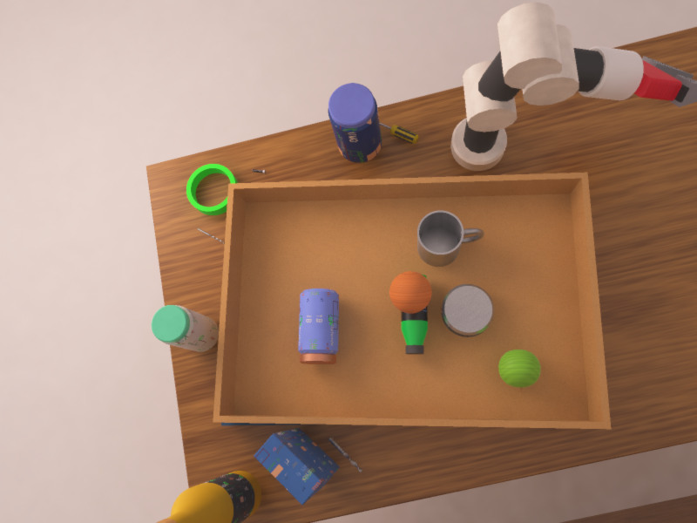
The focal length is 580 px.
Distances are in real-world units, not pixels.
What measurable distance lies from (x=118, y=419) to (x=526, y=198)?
1.28 meters

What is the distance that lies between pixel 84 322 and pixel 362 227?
1.09 meters

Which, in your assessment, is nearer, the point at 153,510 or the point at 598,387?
the point at 598,387

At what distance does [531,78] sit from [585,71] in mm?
84

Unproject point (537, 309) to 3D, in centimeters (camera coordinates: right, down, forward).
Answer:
(31.5, 7.9, 96.5)

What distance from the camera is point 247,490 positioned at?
0.89 metres

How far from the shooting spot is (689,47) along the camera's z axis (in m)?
1.05

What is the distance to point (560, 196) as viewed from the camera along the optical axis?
3.299 feet

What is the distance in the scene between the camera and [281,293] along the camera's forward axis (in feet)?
3.35

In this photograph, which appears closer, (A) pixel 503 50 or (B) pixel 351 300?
(A) pixel 503 50

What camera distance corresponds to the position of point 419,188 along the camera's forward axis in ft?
3.25

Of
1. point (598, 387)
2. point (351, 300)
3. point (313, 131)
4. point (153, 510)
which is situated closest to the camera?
point (598, 387)

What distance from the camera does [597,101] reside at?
3.421 feet

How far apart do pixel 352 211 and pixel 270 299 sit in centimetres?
21.5

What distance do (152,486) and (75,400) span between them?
13.48 inches

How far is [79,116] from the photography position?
6.214ft

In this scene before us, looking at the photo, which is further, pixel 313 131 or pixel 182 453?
pixel 182 453

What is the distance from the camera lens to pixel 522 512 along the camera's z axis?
1466 mm

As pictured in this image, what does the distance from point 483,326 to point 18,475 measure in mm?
1438

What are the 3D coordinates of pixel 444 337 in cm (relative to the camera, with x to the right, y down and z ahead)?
(16.2, 12.8, 97.1)

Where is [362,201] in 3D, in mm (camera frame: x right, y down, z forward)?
(26, -108, 1045)

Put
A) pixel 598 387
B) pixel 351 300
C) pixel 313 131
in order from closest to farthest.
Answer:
1. pixel 598 387
2. pixel 351 300
3. pixel 313 131

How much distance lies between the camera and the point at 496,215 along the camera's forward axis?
39.79 inches
